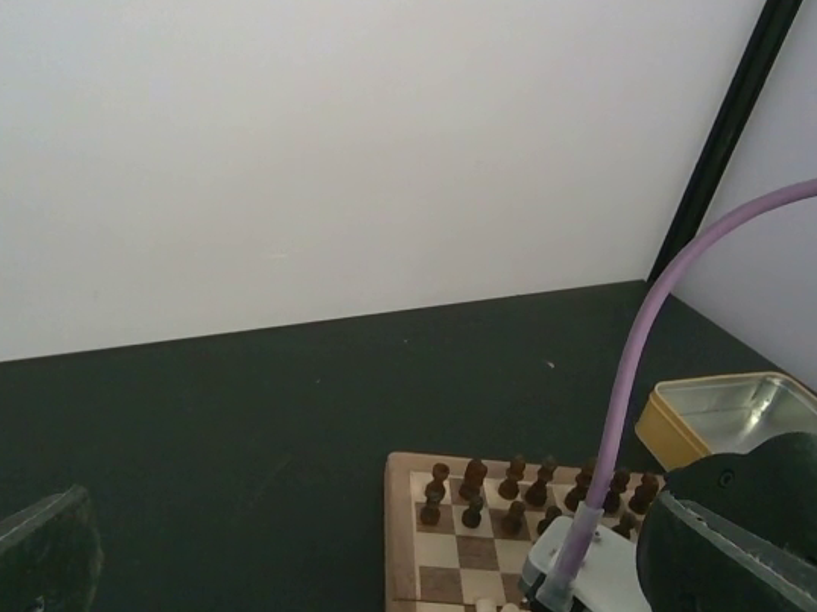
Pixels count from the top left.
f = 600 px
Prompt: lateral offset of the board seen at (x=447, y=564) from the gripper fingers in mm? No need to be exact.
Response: Something like 53 millimeters to the right.

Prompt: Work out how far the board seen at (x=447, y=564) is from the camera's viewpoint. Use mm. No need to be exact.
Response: Close to 441 millimeters.

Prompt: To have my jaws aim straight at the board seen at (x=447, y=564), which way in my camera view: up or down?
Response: It has to go down to point at the board seen at (x=447, y=564).

